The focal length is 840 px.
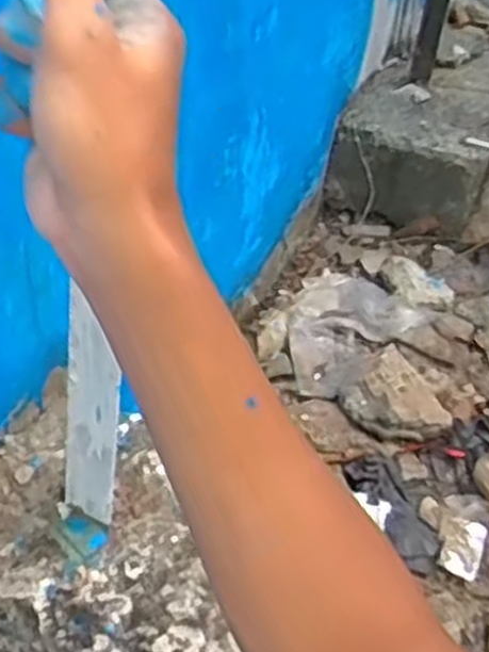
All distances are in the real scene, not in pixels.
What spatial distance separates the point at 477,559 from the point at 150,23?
908 millimetres

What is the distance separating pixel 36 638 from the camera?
0.625m

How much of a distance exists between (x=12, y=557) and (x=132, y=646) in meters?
0.117

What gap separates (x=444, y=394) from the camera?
3.815ft

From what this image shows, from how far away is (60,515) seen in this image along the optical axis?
2.231 feet

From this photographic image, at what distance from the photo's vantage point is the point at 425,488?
1113mm

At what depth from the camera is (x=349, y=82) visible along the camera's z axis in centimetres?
141.8

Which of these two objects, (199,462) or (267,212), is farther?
(267,212)

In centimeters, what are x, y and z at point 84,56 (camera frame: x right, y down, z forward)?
(-5.2, -8.8, 26.6)

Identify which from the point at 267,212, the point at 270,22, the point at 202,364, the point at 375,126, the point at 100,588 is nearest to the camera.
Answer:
the point at 202,364

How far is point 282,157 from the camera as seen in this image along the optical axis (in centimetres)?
118.6

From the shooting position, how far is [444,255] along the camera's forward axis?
1.447 metres

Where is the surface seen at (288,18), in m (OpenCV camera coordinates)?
(0.054, -0.379, 1.004)

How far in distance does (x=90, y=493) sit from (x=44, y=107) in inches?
17.17

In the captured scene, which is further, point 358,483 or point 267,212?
point 267,212

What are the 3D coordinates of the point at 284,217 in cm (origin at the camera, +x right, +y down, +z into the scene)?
(6.3, -17.2, 131.4)

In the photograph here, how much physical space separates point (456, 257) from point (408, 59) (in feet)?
1.308

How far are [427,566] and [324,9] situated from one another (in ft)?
2.402

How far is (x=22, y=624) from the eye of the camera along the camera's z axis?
628mm

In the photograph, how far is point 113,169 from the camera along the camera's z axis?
0.283 metres

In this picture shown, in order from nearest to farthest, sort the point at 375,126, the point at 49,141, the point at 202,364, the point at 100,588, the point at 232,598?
the point at 49,141 < the point at 202,364 < the point at 232,598 < the point at 100,588 < the point at 375,126

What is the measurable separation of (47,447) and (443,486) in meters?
0.581
